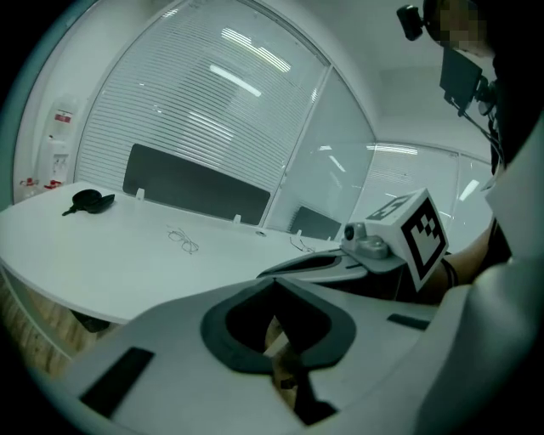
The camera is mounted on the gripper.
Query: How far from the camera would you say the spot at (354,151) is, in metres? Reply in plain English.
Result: The spot at (354,151) is at a depth of 1.186 metres.
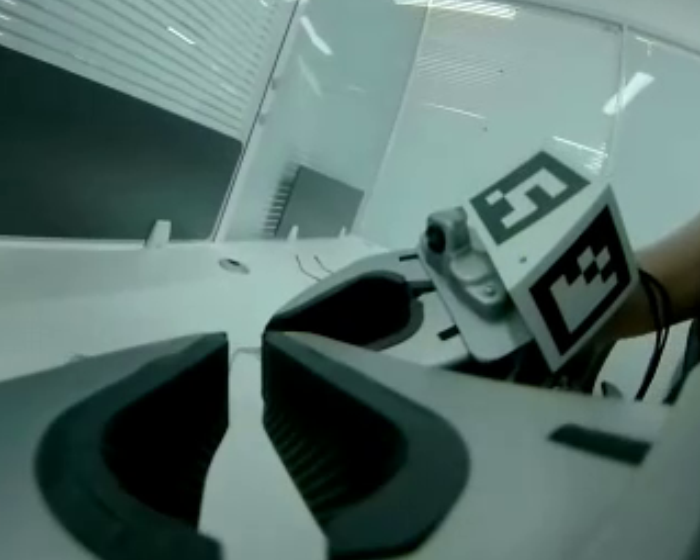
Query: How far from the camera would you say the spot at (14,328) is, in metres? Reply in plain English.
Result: The spot at (14,328) is at a depth of 0.206 metres.
